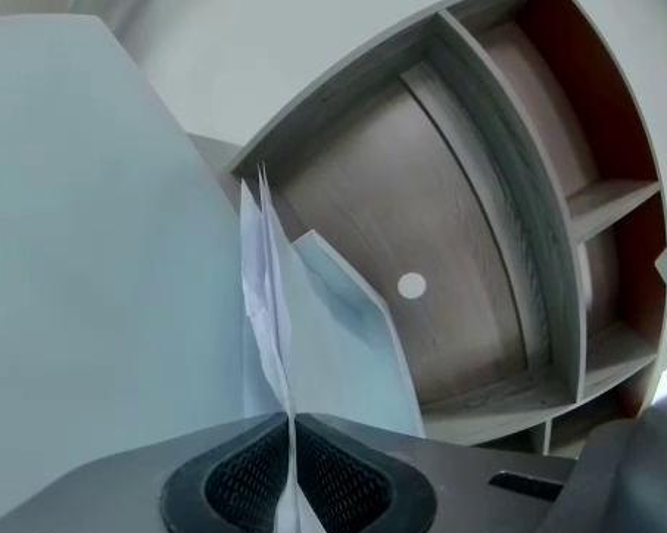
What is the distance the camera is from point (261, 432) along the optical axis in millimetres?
72

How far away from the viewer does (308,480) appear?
0.243 ft

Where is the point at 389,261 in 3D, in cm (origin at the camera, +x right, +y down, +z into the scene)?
(10.0, -1.0, 40.8)

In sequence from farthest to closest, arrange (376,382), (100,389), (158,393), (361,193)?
1. (361,193)
2. (376,382)
3. (158,393)
4. (100,389)

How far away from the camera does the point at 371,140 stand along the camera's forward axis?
356 millimetres

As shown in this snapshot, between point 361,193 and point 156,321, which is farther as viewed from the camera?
point 361,193

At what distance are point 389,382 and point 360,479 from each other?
0.907ft

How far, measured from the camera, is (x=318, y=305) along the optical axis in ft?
0.869

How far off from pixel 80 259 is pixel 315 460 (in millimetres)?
149

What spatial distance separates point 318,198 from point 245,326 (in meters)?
0.296

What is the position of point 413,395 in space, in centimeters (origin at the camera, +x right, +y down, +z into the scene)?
(13.1, 19.3, 31.0)

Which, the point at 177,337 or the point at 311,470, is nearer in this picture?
the point at 311,470

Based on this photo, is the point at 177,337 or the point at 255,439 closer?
the point at 255,439

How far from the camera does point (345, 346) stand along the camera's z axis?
0.279 metres

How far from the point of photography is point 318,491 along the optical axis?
69 mm

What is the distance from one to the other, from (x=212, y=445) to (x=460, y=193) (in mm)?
429

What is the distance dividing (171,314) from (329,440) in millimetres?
107

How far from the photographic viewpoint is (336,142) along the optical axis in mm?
363

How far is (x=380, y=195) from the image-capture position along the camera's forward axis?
0.379 m

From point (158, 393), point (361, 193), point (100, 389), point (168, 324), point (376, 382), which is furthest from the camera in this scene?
point (361, 193)

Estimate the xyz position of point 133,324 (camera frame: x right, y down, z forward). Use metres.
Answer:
(-0.098, 0.026, 0.079)

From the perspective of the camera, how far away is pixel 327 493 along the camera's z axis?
6.5cm

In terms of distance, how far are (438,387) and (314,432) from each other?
1.637 ft
